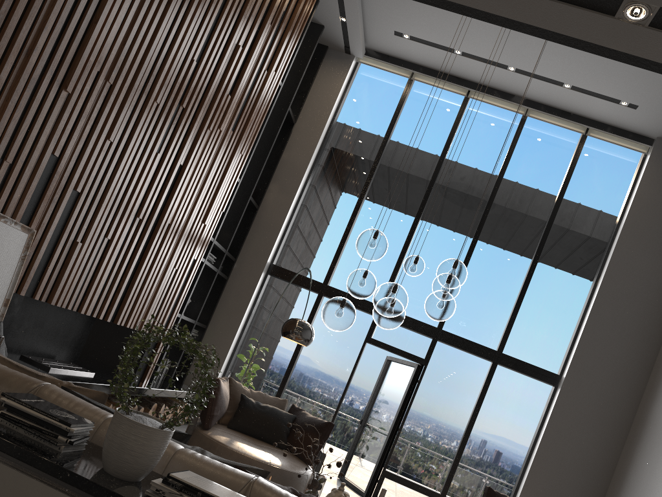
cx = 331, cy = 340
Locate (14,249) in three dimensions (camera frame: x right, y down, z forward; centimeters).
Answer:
(-206, -59, 368)

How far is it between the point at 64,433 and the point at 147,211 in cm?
350

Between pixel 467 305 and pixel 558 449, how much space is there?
2.22 meters

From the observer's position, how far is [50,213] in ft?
12.9

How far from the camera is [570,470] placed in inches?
282

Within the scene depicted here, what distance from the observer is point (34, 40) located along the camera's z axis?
3270 millimetres

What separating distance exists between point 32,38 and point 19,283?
154 cm

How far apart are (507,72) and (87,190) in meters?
5.85

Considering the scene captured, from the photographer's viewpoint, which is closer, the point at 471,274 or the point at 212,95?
the point at 212,95

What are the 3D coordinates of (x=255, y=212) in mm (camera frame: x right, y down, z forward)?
(-1069, -1817, 8033)

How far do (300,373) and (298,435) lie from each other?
393 centimetres

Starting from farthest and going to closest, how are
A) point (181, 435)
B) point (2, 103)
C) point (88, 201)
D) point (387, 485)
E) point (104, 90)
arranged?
point (387, 485) → point (88, 201) → point (104, 90) → point (2, 103) → point (181, 435)

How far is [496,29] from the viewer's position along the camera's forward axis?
22.4 feet

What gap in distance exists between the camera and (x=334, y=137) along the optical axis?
836cm

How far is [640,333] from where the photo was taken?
727 cm

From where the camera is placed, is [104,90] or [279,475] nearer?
[104,90]

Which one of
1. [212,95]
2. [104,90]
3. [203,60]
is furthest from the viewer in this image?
[212,95]

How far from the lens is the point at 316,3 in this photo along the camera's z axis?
727 cm

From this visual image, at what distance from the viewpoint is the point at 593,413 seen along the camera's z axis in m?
7.22

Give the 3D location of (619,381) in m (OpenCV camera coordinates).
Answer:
(3.68, 0.52, 7.23)

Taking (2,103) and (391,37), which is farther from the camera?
(391,37)

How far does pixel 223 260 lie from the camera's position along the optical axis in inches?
298

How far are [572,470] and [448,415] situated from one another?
167 cm
